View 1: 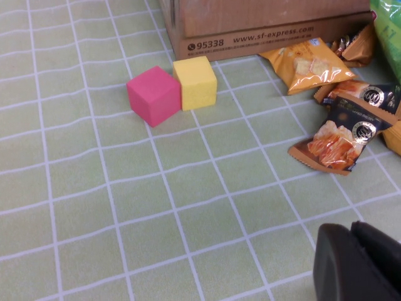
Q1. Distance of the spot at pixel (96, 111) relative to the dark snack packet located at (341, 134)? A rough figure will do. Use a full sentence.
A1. A straight line from the dark snack packet located at (341, 134) to the spot at pixel (96, 111) would be 241 mm long.

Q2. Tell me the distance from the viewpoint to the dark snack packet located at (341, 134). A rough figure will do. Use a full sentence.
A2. From the viewpoint of this photo, the dark snack packet located at (341, 134) is 350 mm away.

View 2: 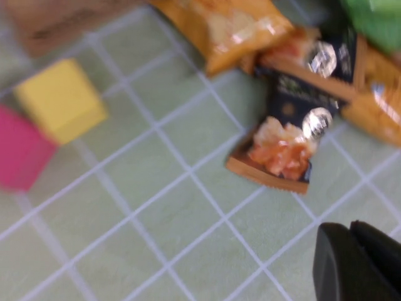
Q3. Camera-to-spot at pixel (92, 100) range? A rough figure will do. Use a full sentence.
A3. The scene depth at the spot at pixel (92, 100) is 238 mm.

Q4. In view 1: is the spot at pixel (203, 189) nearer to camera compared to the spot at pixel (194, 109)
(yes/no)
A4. yes

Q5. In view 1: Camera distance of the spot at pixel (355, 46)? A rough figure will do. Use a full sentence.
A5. By my estimate, the spot at pixel (355, 46) is 419 mm from the camera.

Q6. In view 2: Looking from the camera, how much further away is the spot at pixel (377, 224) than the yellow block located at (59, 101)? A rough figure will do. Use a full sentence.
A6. Seen from the camera, the spot at pixel (377, 224) lies further off than the yellow block located at (59, 101) by about 36 mm.

